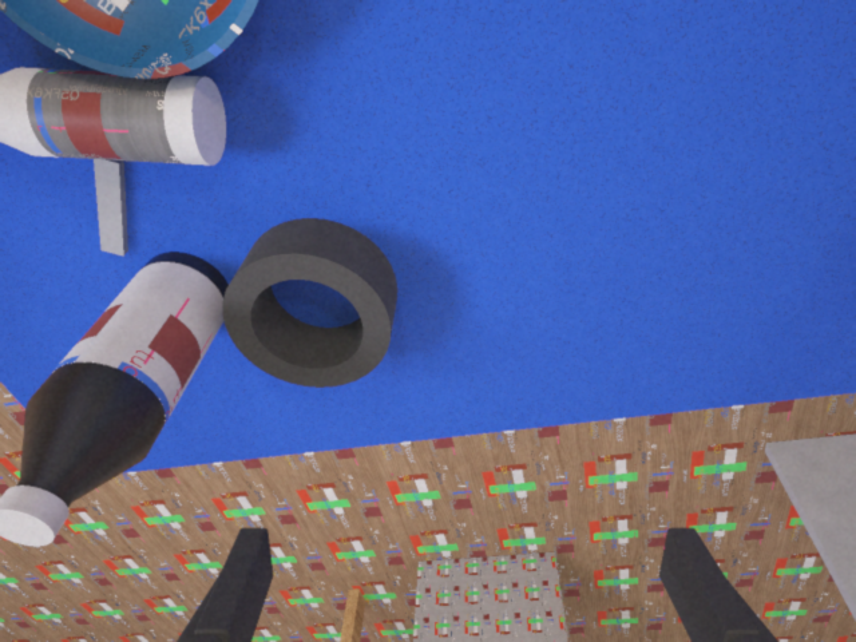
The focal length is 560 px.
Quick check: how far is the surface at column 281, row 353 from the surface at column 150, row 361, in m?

0.094

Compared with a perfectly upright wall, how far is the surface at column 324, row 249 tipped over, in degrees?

0

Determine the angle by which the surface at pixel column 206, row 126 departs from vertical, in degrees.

0

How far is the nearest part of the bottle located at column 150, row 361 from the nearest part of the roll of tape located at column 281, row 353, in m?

0.013

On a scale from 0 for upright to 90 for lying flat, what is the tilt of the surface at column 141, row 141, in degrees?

79

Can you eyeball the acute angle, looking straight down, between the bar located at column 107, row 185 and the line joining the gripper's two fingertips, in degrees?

74

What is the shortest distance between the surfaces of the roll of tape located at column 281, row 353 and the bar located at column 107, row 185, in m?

0.083

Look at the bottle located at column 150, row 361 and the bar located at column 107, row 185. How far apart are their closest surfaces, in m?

0.014

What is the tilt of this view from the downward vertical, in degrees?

37

